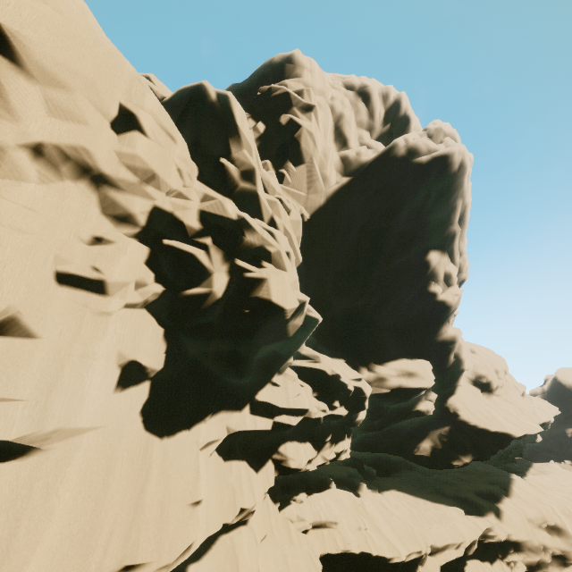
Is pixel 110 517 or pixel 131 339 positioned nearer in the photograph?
pixel 110 517

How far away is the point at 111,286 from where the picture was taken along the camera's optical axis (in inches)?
299

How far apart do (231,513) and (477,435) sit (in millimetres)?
25789

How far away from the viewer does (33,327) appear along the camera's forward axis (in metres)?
5.79

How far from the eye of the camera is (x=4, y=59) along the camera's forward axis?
5.25m

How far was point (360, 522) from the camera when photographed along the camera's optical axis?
1576 cm

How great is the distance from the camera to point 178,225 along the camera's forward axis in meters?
9.84

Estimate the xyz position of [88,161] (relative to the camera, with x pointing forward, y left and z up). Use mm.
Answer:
(7285, 5043, 3176)

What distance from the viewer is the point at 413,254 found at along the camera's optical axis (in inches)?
1030

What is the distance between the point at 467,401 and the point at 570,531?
1060 centimetres

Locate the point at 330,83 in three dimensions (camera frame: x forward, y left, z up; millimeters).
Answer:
(25000, -3867, 17695)

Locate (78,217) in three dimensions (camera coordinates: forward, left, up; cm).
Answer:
(754, 547, 180)

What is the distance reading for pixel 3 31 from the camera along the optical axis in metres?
5.00

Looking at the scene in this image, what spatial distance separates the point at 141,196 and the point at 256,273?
450 centimetres

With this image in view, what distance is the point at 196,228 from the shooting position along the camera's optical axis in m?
9.98

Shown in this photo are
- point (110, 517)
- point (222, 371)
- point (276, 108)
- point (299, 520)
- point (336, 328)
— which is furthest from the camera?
point (336, 328)

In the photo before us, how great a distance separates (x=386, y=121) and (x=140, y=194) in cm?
2771

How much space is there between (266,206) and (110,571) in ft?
45.2

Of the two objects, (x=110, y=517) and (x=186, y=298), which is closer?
(x=110, y=517)

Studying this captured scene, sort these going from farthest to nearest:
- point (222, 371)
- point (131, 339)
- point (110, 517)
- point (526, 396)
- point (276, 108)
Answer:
point (526, 396), point (276, 108), point (222, 371), point (131, 339), point (110, 517)

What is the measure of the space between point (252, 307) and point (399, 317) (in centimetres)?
2120

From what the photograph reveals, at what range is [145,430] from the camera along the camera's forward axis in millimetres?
8062

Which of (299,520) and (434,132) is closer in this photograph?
(299,520)
